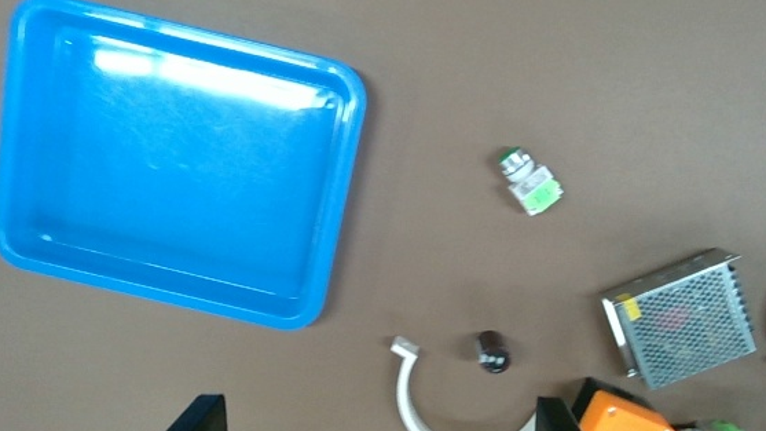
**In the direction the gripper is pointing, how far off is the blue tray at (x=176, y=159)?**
372 millimetres

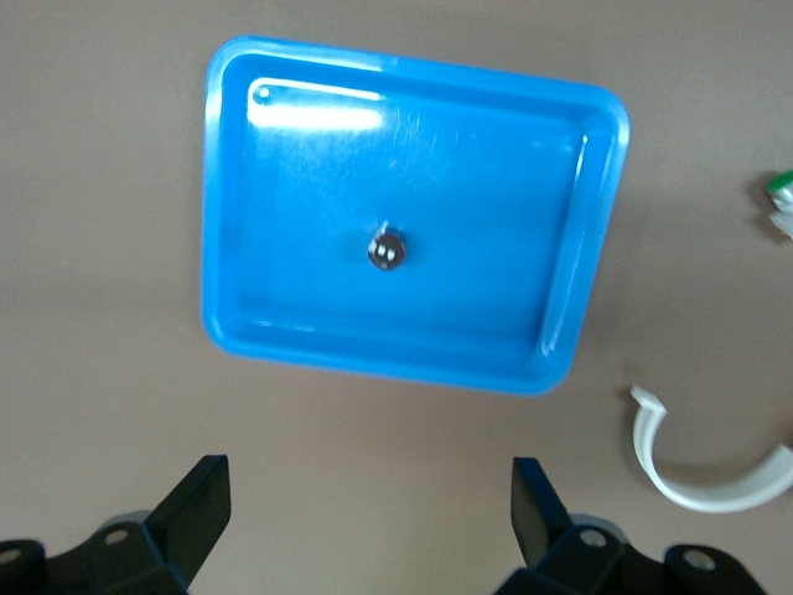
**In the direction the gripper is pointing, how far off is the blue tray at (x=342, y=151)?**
259 millimetres

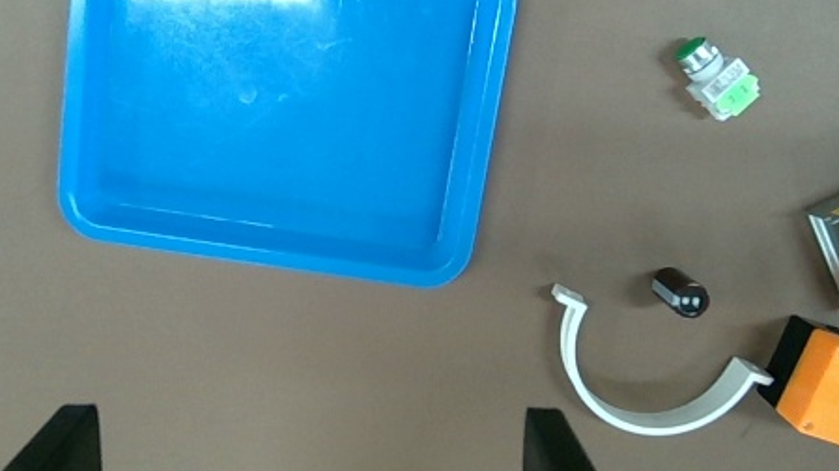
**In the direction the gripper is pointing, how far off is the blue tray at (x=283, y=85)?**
427 millimetres

